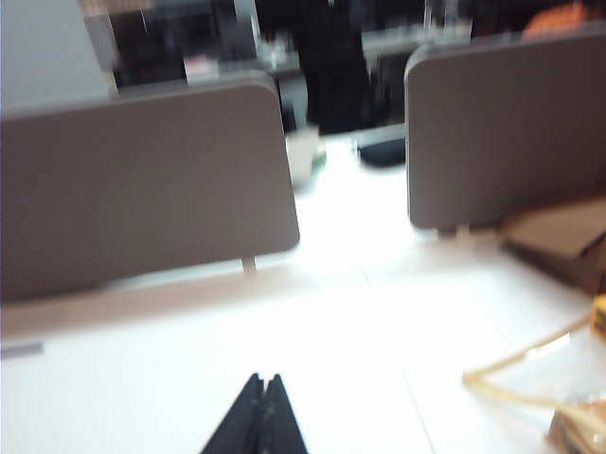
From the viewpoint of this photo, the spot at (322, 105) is 2274 mm away.
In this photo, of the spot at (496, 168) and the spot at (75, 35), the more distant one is the spot at (75, 35).
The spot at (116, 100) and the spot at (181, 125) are 92 mm apart.
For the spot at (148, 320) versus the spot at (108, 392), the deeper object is the spot at (148, 320).
